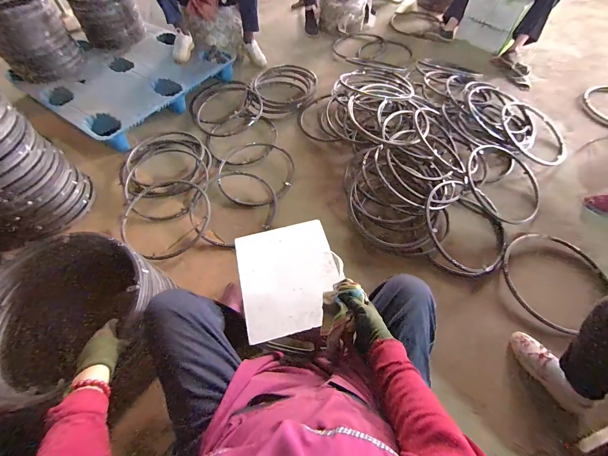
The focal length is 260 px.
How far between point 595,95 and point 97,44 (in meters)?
3.284

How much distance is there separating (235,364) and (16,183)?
1.181m

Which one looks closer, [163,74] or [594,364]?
[594,364]

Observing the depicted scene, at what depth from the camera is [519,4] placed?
1.728 meters

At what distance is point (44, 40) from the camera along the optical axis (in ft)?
5.173

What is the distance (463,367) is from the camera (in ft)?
3.110

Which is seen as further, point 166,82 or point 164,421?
point 166,82

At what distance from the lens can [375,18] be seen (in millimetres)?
2191

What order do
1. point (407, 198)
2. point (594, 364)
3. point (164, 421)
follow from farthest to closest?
1. point (407, 198)
2. point (594, 364)
3. point (164, 421)

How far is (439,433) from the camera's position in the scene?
0.338 m

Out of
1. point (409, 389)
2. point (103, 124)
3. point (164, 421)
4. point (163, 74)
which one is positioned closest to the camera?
point (409, 389)

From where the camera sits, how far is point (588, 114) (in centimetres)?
156.3

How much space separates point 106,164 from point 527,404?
201.9cm

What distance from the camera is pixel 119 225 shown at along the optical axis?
1.201m

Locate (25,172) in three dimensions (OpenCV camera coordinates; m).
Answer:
(-1.098, -0.219, 1.040)

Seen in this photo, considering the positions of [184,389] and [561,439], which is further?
[561,439]

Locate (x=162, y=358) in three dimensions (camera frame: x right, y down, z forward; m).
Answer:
(-0.272, 0.251, 0.508)

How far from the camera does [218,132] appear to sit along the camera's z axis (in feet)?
4.988

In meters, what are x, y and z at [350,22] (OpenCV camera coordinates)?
(0.359, -1.591, 2.041)

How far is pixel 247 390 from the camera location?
1.638ft

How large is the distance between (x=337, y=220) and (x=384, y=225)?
0.206 metres

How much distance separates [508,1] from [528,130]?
107.0 centimetres

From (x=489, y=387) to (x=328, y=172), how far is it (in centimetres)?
105.6
